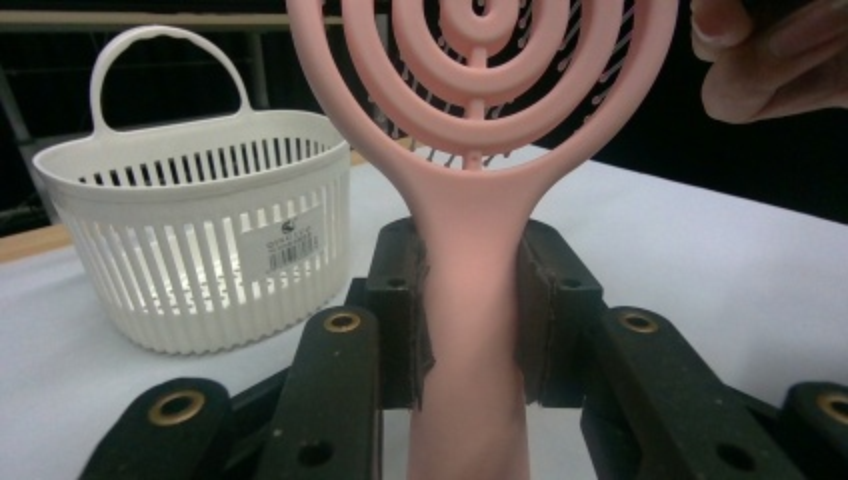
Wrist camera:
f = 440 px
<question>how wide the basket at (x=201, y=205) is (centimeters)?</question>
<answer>16.1 centimeters.</answer>
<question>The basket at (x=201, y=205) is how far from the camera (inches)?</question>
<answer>7.5 inches.</answer>
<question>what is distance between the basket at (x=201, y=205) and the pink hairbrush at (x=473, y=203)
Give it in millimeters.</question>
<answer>156 millimeters.</answer>
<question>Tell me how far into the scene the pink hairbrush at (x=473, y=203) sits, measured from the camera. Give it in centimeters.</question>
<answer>7.9 centimeters.</answer>
